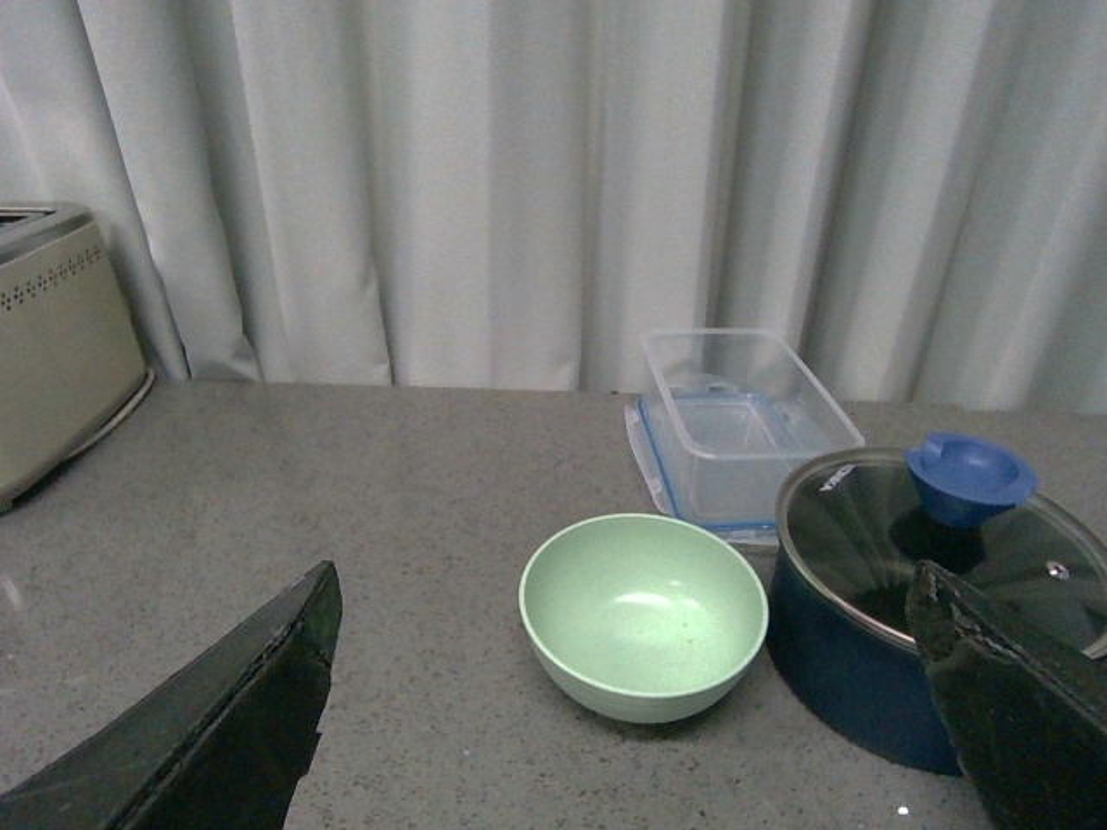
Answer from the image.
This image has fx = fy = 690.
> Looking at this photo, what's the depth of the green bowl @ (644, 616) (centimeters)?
44.0
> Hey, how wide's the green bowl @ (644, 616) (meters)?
0.138
